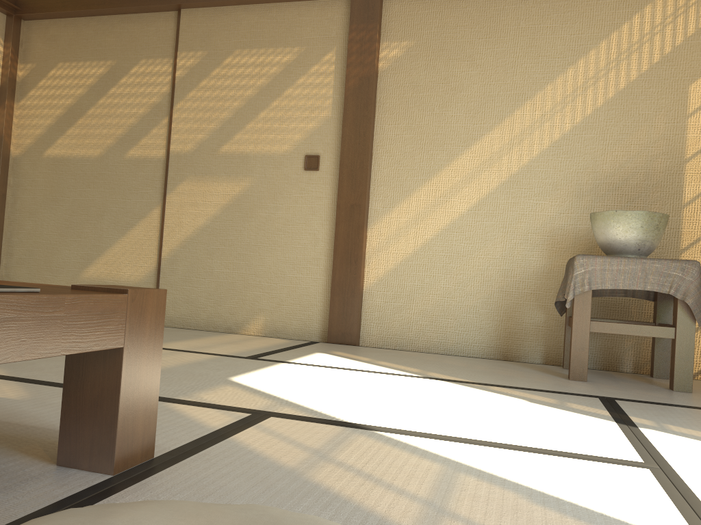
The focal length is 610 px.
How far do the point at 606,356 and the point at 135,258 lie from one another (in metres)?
3.14

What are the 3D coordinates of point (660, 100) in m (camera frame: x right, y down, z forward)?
(1.73, -0.91, 3.39)

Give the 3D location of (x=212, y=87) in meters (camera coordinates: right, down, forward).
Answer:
(-0.95, -1.21, 4.17)

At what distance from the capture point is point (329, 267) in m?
3.88

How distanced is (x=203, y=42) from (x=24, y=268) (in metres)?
2.16

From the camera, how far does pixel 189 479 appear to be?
114cm

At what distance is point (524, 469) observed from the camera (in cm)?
135

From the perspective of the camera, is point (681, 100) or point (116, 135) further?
point (116, 135)

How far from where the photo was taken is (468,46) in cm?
370

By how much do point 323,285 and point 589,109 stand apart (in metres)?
1.90

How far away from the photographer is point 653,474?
4.56 ft

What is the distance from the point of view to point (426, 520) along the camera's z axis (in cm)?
102

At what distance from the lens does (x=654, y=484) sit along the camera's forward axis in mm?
1311

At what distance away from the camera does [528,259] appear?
3539 mm

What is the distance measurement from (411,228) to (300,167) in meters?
0.84

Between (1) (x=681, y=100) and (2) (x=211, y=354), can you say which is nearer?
(2) (x=211, y=354)

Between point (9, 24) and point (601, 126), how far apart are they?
428cm

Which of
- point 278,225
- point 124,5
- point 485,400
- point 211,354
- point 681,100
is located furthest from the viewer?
point 124,5

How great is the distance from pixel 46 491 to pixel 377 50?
10.9 ft

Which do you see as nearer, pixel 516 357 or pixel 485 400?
pixel 485 400

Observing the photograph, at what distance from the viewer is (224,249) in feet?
13.4

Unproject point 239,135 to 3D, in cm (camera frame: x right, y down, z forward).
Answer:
(-75, -86, 409)

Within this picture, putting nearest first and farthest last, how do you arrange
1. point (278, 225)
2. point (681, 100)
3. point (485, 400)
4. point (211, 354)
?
point (485, 400) < point (211, 354) < point (681, 100) < point (278, 225)
